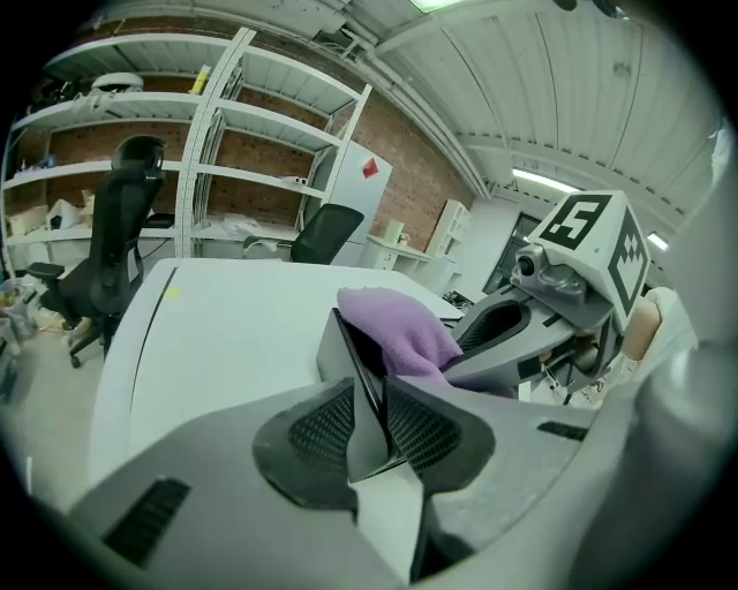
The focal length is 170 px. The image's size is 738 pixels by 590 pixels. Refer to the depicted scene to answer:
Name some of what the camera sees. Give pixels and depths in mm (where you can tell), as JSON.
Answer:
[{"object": "box", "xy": [343, 357], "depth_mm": 147}, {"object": "cloth", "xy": [398, 328]}]

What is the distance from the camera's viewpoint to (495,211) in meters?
3.473

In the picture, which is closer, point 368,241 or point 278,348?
point 278,348

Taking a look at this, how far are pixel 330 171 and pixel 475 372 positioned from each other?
5.110 feet

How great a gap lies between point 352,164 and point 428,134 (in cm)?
183.8

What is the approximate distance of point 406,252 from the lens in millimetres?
2340

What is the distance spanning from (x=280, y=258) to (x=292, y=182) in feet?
1.818

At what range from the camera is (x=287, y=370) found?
189mm

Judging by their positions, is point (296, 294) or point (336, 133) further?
point (336, 133)

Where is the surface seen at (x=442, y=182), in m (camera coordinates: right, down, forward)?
(1.350, -2.095, 2.850)

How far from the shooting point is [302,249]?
41.63 inches

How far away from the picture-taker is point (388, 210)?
2.506 meters

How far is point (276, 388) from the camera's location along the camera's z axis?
0.163m

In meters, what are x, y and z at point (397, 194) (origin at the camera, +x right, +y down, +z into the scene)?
(0.400, -1.507, 2.434)

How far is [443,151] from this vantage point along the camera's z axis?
2.365m

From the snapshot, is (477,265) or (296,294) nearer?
(296,294)

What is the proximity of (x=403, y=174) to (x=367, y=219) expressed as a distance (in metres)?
1.334

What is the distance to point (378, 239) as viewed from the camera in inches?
91.76
